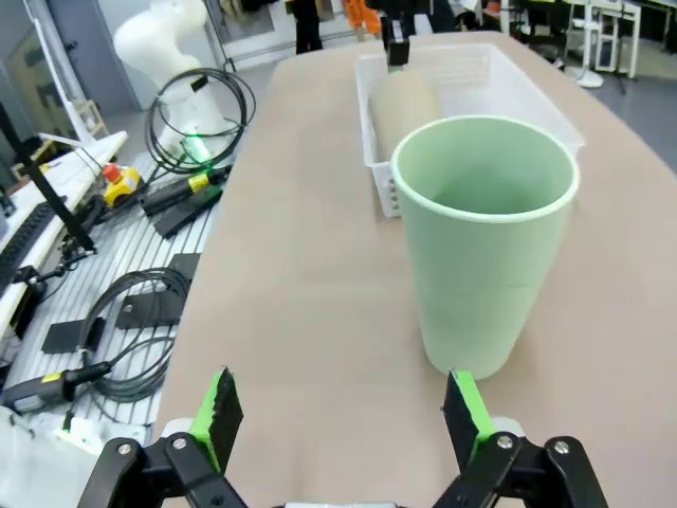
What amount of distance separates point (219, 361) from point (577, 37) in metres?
3.48

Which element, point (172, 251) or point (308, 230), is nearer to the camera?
point (308, 230)

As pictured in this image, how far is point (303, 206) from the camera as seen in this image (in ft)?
1.39

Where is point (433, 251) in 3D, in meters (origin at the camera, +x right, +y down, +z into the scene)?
(0.041, -0.007, 0.167)

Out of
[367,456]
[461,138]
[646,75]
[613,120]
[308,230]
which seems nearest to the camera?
[461,138]

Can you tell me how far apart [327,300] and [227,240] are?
150mm

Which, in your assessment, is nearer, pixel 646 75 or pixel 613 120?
pixel 613 120

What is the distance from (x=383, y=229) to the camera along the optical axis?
37.5 centimetres

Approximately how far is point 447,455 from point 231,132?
821 mm

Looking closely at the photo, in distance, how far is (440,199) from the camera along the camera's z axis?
21.7cm

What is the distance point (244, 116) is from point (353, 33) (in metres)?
3.47

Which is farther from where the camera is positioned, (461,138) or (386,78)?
(386,78)

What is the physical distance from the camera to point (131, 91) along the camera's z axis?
12.401ft

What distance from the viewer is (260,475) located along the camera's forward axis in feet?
0.77

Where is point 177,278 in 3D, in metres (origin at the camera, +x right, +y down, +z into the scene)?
(-0.256, 0.019, 0.570)

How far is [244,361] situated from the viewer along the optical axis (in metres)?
0.30

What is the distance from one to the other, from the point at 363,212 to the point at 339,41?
3.98 metres

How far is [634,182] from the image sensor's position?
1.151ft

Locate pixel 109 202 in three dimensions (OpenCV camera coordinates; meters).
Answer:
(-0.536, -0.149, 0.777)

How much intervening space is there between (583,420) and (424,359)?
12.7 cm

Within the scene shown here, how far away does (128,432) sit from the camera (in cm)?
40.8

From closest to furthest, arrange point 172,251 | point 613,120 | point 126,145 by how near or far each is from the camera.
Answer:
point 613,120 < point 172,251 < point 126,145

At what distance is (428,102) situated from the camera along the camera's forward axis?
376 millimetres
